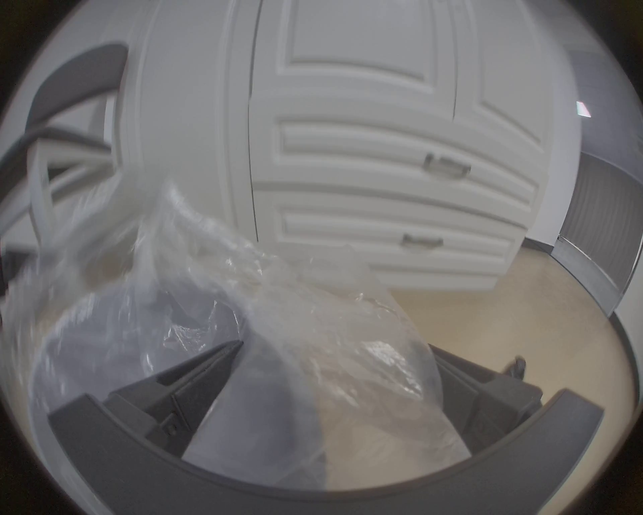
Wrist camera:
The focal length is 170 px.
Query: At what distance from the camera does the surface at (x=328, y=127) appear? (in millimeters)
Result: 267 mm
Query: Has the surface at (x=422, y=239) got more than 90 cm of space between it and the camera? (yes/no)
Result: no
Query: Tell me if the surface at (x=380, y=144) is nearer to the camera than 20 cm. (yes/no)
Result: no
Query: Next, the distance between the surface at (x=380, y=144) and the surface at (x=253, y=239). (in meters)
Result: 0.344 m
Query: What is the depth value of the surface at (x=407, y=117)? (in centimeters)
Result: 24.3 cm
